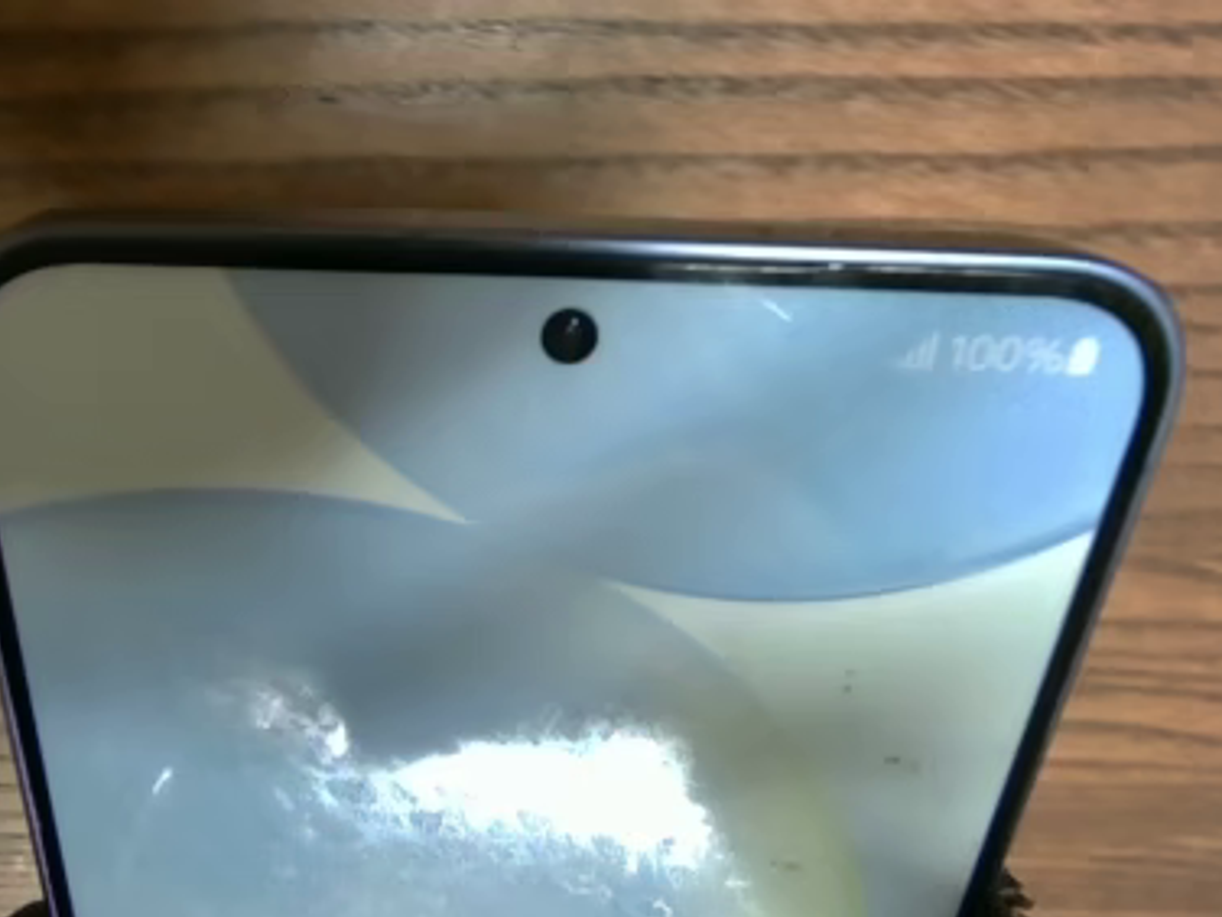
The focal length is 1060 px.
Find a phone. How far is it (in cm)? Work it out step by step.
Location: (547, 551)
Endpoints: (8, 695), (1061, 695)
Span in the image = 1061 - 8 = 1053 px
Physical span ≈ 7.0 cm
Depth = focal length × physical span / span in the image = 1060 × 7.0 / 1053 = 7.0 cm
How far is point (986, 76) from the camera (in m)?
0.137
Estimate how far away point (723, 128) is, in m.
0.135
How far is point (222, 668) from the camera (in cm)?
6.9
